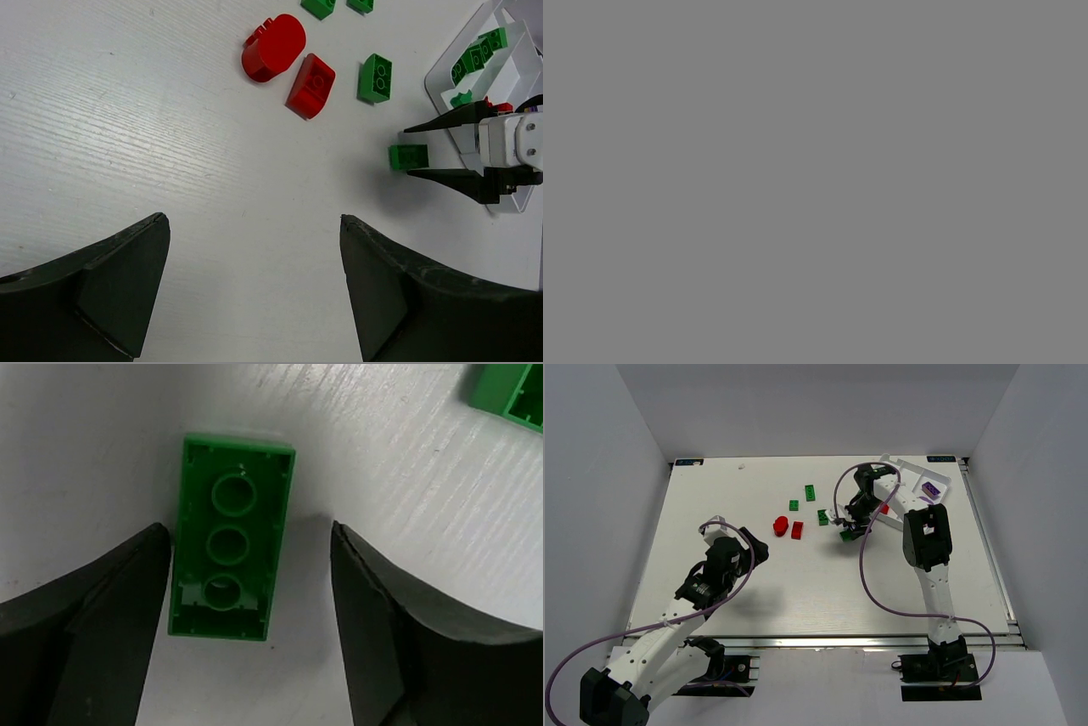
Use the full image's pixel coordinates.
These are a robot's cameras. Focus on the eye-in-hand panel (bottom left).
### Estimate the straight-line distance from the gripper tips to the small green brick @ (231, 583). In cm, please. Just the number.
1.7

